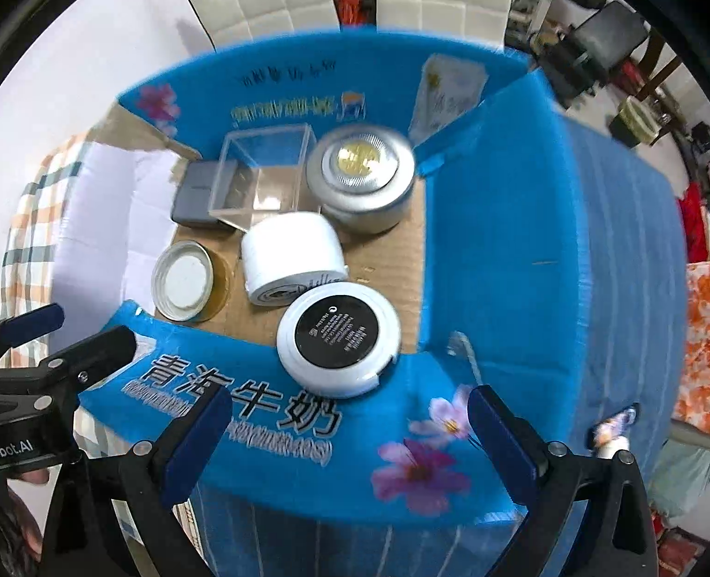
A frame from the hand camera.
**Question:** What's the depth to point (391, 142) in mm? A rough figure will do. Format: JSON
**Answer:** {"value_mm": 152}

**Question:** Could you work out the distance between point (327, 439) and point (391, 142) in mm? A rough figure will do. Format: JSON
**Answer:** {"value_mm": 171}

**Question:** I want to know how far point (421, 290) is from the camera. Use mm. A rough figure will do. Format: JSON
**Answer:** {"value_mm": 199}

